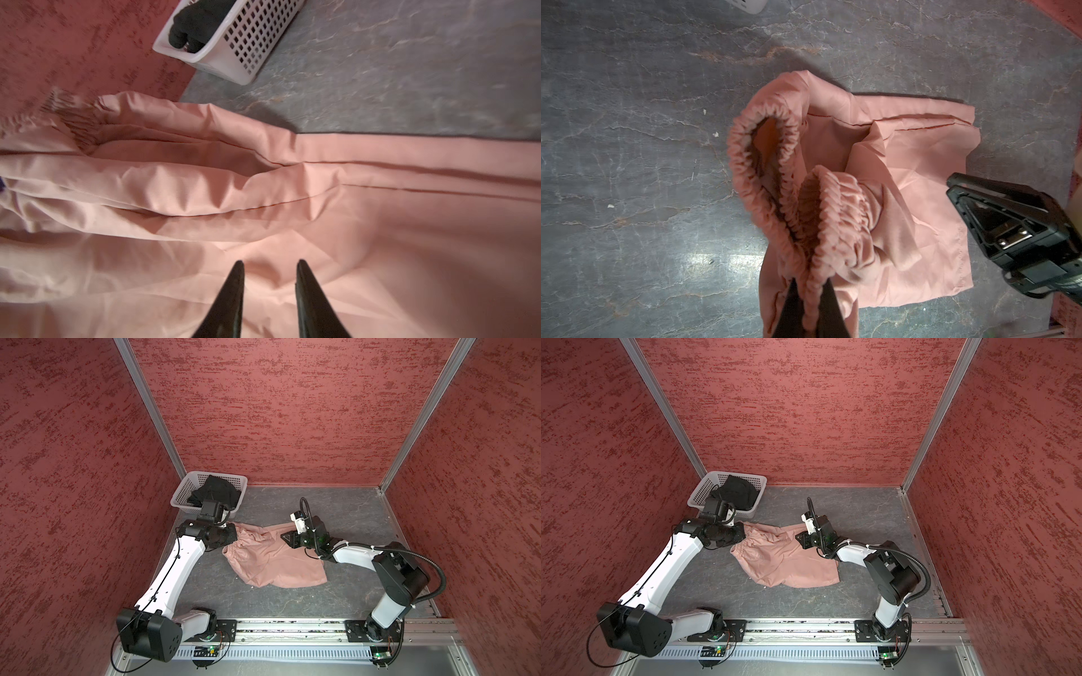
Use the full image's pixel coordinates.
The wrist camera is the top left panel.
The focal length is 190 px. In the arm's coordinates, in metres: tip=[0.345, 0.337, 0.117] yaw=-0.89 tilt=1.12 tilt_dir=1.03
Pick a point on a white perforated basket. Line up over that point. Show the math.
White perforated basket: pixel (248, 38)
Spot straight below the gripper: (330, 276)
Error right in the picture ≈ -0.051 m
Error up in the picture ≈ 0.305 m
Picture right, in the arm's axes = (cos(yaw), sin(yaw)) = (cos(-0.89), sin(-0.89)) = (0.629, -0.777)
Picture up, in the arm's axes = (-sin(yaw), cos(yaw)) = (0.777, 0.629)
Move = error right * picture right + error up * picture up = -0.051 * (0.629, -0.777) + 0.305 * (0.777, 0.629) = (0.205, 0.231) m
Target = tip + move = (0.345, 0.337) + (0.205, 0.231) = (0.550, 0.568) m
Length of the move = sqrt(0.205^2 + 0.231^2) = 0.309 m
Lined up before the move (within 0.02 m)? 0.309 >= 0.02, so no
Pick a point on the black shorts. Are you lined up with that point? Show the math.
Black shorts: pixel (198, 20)
Spot straight below the gripper: (330, 276)
Error right in the picture ≈ -0.121 m
Error up in the picture ≈ 0.357 m
Picture right, in the arm's axes = (cos(yaw), sin(yaw)) = (cos(-0.89), sin(-0.89)) = (0.629, -0.777)
Picture up, in the arm's axes = (-sin(yaw), cos(yaw)) = (0.777, 0.629)
Move = error right * picture right + error up * picture up = -0.121 * (0.629, -0.777) + 0.357 * (0.777, 0.629) = (0.201, 0.319) m
Target = tip + move = (0.345, 0.337) + (0.201, 0.319) = (0.546, 0.656) m
Length of the move = sqrt(0.201^2 + 0.319^2) = 0.377 m
Lined up (within 0.02 m)? 0.377 >= 0.02, so no
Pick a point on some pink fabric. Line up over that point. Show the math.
Pink fabric: pixel (292, 190)
Spot straight below the gripper: (330, 276)
Error right in the picture ≈ -0.019 m
Error up in the picture ≈ 0.072 m
Picture right, in the arm's axes = (cos(yaw), sin(yaw)) = (cos(-0.89), sin(-0.89)) = (0.629, -0.777)
Picture up, in the arm's axes = (-sin(yaw), cos(yaw)) = (0.777, 0.629)
Move = error right * picture right + error up * picture up = -0.019 * (0.629, -0.777) + 0.072 * (0.777, 0.629) = (0.044, 0.060) m
Target = tip + move = (0.345, 0.337) + (0.044, 0.060) = (0.389, 0.397) m
Length of the move = sqrt(0.044^2 + 0.060^2) = 0.074 m
Lined up before the move (within 0.02 m)? 0.074 >= 0.02, so no
